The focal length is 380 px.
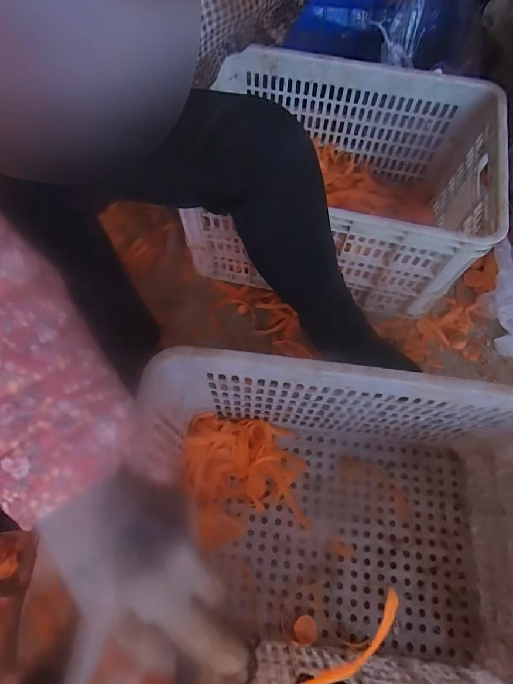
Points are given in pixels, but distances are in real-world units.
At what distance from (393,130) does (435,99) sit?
0.080 metres

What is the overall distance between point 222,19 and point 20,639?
31.70 inches

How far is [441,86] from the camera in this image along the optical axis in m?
0.606

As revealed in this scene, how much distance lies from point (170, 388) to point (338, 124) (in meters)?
0.572

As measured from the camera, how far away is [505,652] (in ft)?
1.620

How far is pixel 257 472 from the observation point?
623mm

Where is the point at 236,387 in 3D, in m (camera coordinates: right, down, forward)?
(-0.027, 0.060, 0.500)

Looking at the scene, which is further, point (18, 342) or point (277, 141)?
point (277, 141)

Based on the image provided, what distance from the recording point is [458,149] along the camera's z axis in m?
0.680

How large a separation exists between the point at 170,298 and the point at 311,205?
39.1 centimetres

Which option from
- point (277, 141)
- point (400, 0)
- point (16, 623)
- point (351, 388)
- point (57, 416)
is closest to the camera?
point (57, 416)

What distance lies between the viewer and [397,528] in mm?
604

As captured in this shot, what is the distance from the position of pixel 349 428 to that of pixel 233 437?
7.61 inches

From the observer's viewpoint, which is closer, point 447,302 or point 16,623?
point 16,623

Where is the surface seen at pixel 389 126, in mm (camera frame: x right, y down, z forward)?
(241, -392, 680)

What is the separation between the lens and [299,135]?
15.04 inches

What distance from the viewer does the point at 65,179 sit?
1.392 feet

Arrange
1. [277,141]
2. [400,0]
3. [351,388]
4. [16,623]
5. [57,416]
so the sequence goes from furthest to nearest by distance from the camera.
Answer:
[400,0], [16,623], [351,388], [277,141], [57,416]

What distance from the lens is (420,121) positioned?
0.665 m

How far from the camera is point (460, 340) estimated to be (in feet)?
2.411

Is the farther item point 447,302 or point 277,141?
point 447,302

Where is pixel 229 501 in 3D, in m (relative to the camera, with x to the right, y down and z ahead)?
(-0.044, 0.261, 0.613)

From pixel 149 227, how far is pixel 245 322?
30.1 cm
